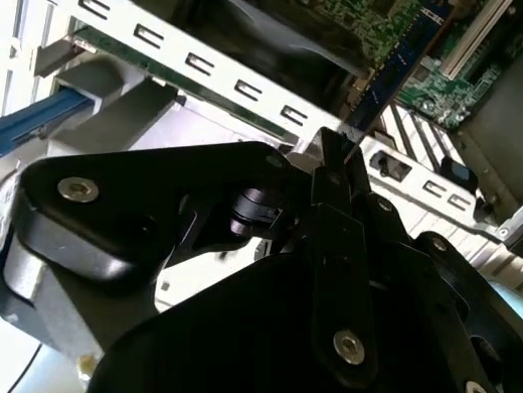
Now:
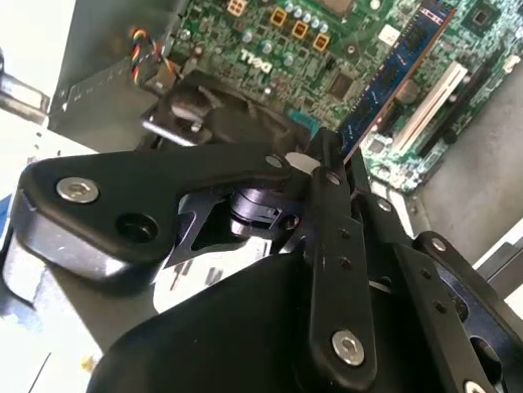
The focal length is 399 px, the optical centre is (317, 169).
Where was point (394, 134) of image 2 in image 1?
[442, 57]
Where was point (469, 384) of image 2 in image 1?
on the gripper
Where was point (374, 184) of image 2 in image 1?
[416, 118]
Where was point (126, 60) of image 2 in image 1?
out of view
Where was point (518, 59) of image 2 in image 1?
out of view
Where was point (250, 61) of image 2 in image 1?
out of view
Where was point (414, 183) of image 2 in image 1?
[461, 117]
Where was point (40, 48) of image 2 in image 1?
out of view
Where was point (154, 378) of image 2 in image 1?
on the gripper
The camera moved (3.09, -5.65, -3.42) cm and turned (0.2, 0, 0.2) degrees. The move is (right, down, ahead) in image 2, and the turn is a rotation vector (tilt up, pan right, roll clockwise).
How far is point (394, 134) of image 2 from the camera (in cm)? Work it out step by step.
Same point in image 1: (442, 57)
Lens distortion: small
Without the rotation = (442, 57) rotated by (-0.2, 0, -0.2) degrees = (441, 58)
Parallax in y = 58 - 134 = -76 px
Pixels from centre = 58 - 169 = -111 px
Depth = (focal length * move down - pixels from centre * move ahead) / parallax = (399 * (-5.65) - (-111) * (-3.42)) / (-76) = (-2254.35 - 379.62) / (-76) = -2633.97 / (-76) = 34.7 cm
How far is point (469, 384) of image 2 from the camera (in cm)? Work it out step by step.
Same point in image 1: it moves with the camera, so can't triangulate
Depth: about 6.5 cm
